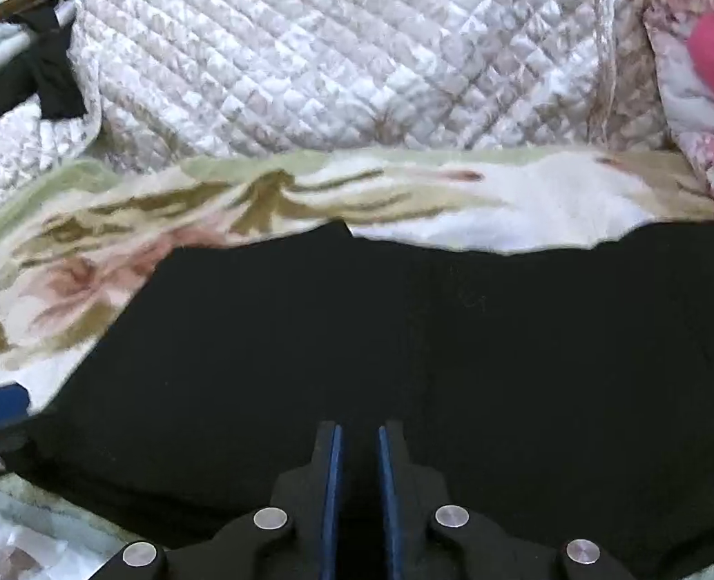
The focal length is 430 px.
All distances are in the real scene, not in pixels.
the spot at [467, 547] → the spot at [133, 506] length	13.3 cm.
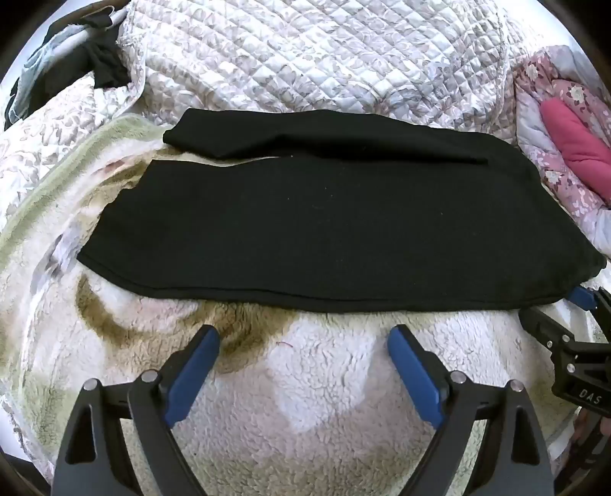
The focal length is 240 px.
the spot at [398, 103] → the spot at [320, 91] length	14.5 cm.
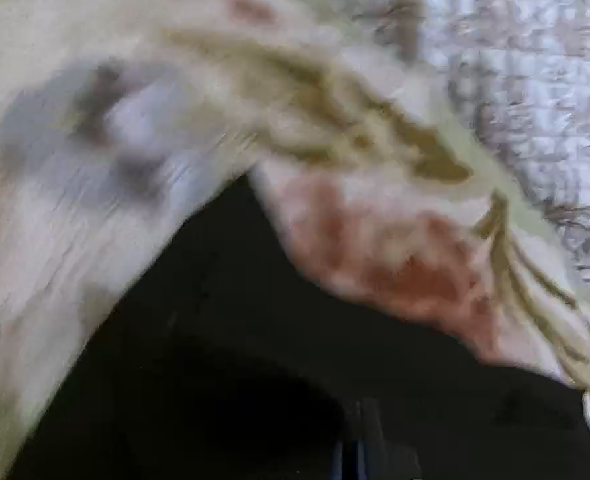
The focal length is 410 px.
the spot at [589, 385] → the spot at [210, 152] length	39.6 cm.
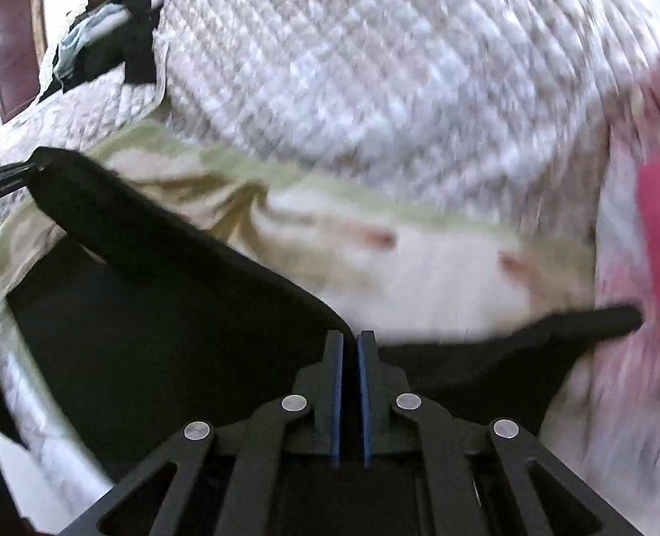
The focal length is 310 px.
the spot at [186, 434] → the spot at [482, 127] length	44.6 cm.
